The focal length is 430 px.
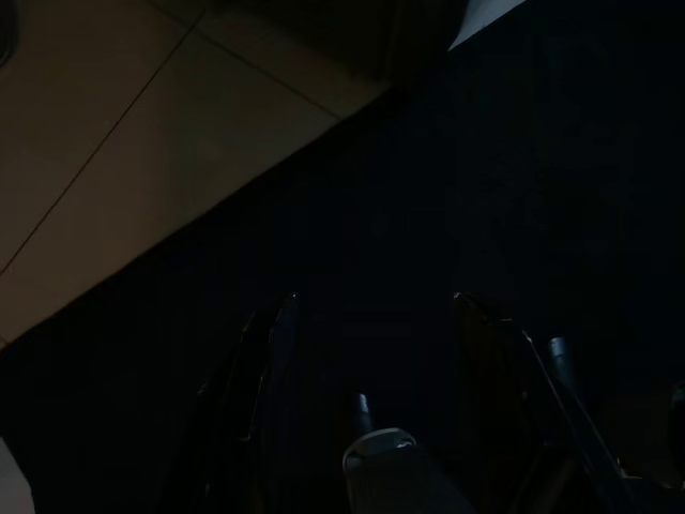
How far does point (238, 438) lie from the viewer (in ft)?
0.216

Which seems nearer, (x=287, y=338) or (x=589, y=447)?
(x=589, y=447)

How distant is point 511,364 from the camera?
0.254 feet

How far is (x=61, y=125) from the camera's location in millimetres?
750

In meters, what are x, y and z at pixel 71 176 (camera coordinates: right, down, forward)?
(-0.471, -0.147, 0.722)

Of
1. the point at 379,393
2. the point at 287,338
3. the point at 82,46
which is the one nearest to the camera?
the point at 287,338

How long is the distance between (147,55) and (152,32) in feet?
0.145

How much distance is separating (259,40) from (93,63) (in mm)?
313

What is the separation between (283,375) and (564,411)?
0.052m

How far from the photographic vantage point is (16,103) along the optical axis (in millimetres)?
765

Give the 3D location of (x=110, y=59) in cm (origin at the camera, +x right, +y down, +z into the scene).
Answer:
(-42.7, -36.9, 76.3)

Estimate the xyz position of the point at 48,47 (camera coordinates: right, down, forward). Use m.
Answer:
(-0.551, -0.398, 0.778)

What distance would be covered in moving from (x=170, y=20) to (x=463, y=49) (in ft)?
1.719

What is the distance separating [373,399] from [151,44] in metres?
0.725

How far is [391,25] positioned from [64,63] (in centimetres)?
62.0

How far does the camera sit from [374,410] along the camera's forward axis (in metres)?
0.601

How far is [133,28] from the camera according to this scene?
2.515 feet

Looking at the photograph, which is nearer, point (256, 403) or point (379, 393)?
point (256, 403)

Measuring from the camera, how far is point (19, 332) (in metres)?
0.648

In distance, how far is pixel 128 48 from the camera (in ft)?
2.502

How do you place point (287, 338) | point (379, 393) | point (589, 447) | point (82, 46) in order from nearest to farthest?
point (589, 447)
point (287, 338)
point (379, 393)
point (82, 46)

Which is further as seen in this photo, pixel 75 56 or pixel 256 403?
pixel 75 56

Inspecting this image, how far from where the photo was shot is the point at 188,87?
29.09 inches
